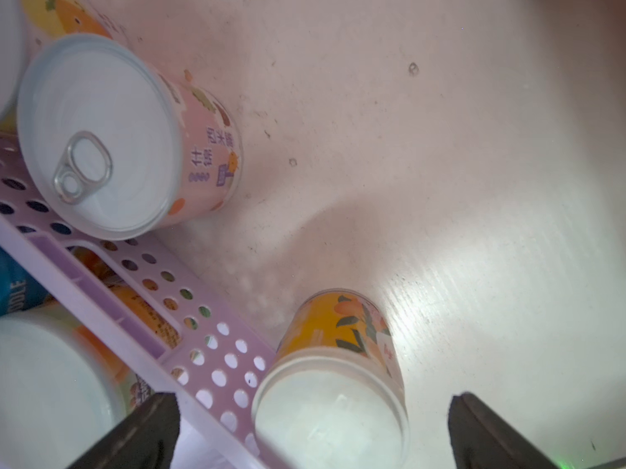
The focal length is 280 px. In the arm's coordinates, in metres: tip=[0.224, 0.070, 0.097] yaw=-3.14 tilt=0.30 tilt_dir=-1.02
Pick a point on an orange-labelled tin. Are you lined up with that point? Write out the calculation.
Orange-labelled tin: at (335, 391)
Going straight down, the gripper lands at: (327, 380)
Offset right in the picture ≈ 0.003 m
Offset up in the picture ≈ -0.004 m
Picture right, in the arm's axes = (cos(yaw), sin(yaw)) = (cos(-3.14), sin(-3.14)) = (-1.000, -0.002)
Picture up, in the arm's axes = (-sin(yaw), cos(yaw)) = (0.002, -1.000)
Move = offset right × picture right + offset up × picture up = 0.003 × (-1.000, -0.002) + (-0.004) × (0.002, -1.000) = (-0.003, 0.004) m
New position = tip + move = (0.224, 0.070) + (-0.003, 0.004) = (0.221, 0.074) m
Length of the move = √((-0.003)² + 0.004²) = 0.005 m
Lined up (within 0.02 m)? 0.005 < 0.02, so yes
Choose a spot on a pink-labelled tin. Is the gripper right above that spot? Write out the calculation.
Pink-labelled tin: at (104, 138)
Going straight down, the gripper lands at: (327, 380)
Offset right in the picture ≈ -0.098 m
Offset up in the picture ≈ 0.087 m
Picture right, in the arm's axes = (cos(yaw), sin(yaw)) = (cos(-3.14), sin(-3.14)) = (-1.000, -0.002)
Picture up, in the arm's axes = (-sin(yaw), cos(yaw)) = (0.002, -1.000)
Move = offset right × picture right + offset up × picture up = -0.098 × (-1.000, -0.002) + 0.087 × (0.002, -1.000) = (0.098, -0.087) m
New position = tip + move = (0.224, 0.070) + (0.098, -0.087) = (0.322, -0.017) m
Length of the move = √(0.098² + (-0.087)²) = 0.131 m
Lined up (within 0.02 m)? 0.131 ≥ 0.02, so no
